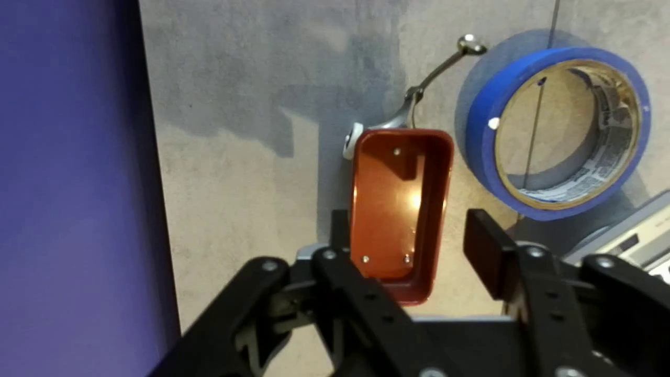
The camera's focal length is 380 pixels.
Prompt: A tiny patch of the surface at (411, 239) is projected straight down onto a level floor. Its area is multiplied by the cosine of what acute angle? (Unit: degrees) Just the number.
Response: 4

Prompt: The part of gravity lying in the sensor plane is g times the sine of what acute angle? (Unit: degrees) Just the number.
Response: 18

